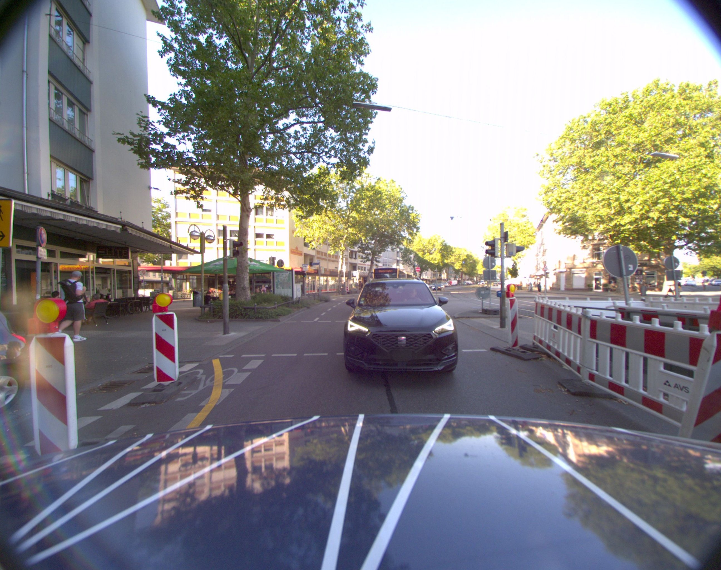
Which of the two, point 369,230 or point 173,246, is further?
point 369,230

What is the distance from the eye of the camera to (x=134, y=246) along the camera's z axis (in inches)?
506

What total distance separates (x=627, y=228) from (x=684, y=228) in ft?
28.9

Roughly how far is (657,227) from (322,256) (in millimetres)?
41271

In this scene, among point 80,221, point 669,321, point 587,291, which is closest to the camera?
point 669,321

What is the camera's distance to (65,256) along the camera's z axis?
35.8ft

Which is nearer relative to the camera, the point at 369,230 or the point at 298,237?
the point at 369,230

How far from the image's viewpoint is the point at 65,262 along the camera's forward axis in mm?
10908

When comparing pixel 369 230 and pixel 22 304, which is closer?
pixel 22 304

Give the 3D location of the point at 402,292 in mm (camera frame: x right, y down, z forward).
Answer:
(845, 89, 5288)

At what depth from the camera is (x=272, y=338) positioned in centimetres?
786

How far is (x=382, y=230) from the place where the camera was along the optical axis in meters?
41.7

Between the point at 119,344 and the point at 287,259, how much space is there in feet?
85.3

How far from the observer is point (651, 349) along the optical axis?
2529 mm

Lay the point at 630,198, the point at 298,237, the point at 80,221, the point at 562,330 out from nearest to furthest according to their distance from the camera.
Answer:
the point at 562,330
the point at 80,221
the point at 630,198
the point at 298,237

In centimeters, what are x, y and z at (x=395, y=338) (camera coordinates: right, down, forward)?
(48, 71, 358)

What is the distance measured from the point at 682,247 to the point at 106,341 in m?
52.0

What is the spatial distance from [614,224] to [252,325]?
113 ft

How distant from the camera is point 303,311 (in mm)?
14126

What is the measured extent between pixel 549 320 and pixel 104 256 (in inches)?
680

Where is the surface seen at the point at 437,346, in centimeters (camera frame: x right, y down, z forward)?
(109, 85, 365)

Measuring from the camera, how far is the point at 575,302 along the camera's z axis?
64.9 feet

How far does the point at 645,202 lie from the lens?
22.2 m
